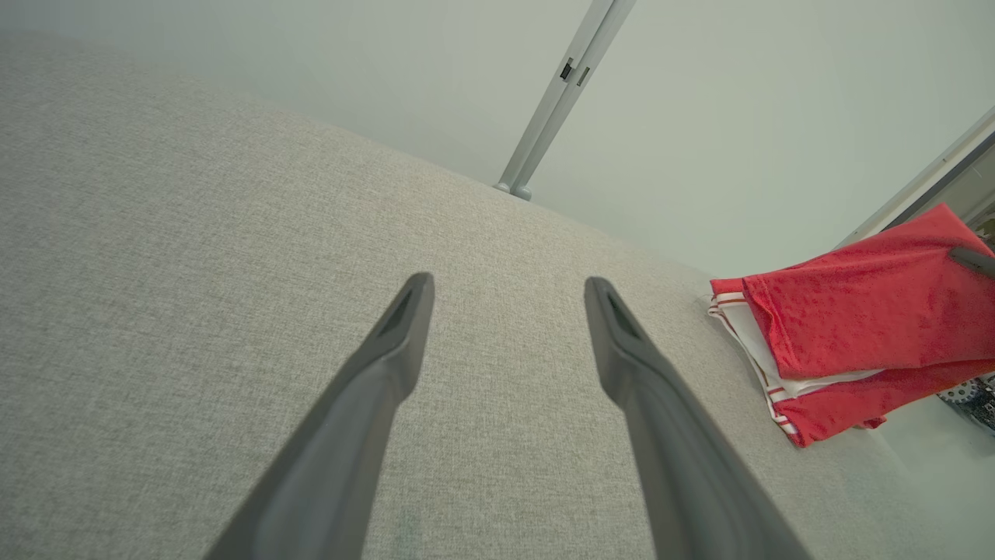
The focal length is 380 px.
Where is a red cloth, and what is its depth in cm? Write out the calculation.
Location: (879, 306)
Edges: (857, 242), (904, 368)
Span in pixels = sqrt((904 - 857)**2 + (368 - 242)**2) = 134 px
Real span ~ 12.3 cm
Distance from the camera = focal length * real span / span in pixels = 380 * 12.3 / 134 = 34.9 cm
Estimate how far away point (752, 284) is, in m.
0.40
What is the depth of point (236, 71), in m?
0.57
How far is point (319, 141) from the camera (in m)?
0.34
